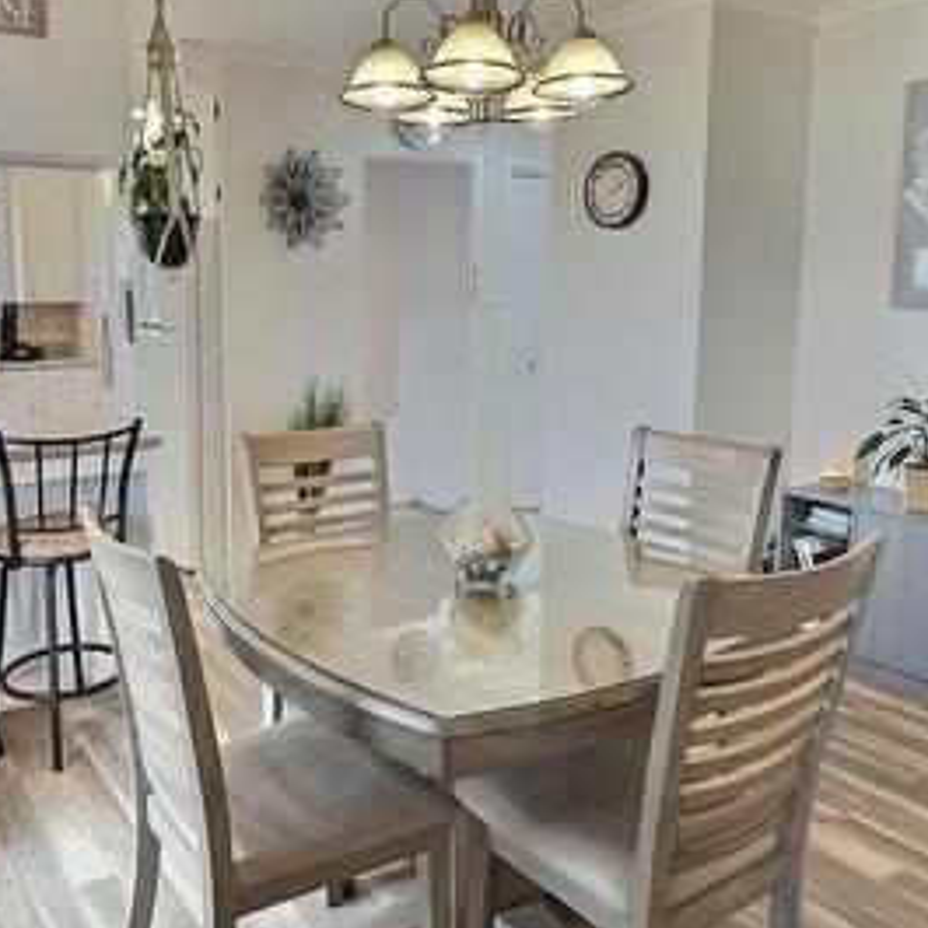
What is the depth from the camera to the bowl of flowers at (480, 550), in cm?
205.1
